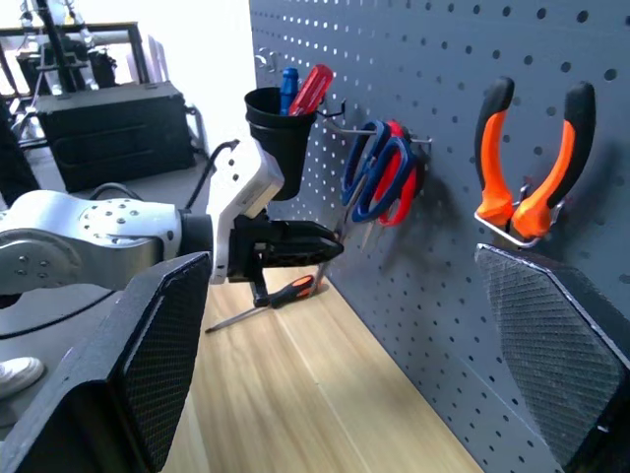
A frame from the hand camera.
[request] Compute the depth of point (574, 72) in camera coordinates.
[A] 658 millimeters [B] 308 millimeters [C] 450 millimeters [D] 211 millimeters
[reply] [D]
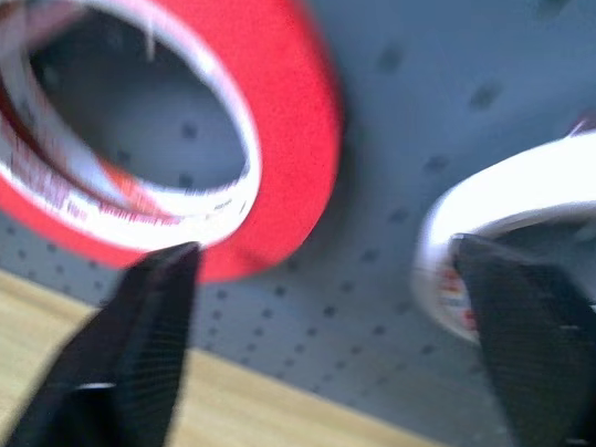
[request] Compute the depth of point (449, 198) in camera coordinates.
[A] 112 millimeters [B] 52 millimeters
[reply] [A]
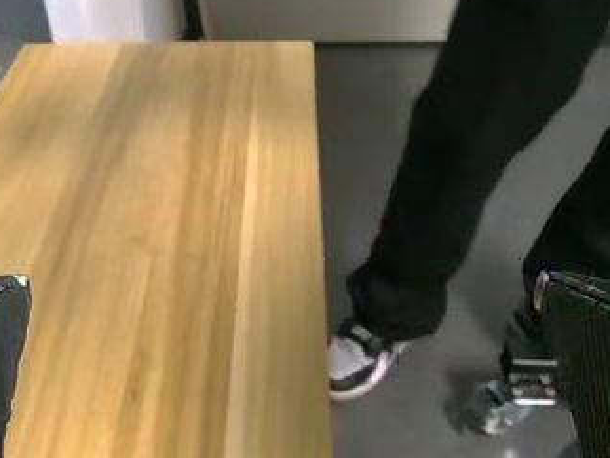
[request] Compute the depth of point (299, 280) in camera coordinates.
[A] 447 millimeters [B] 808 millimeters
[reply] [A]
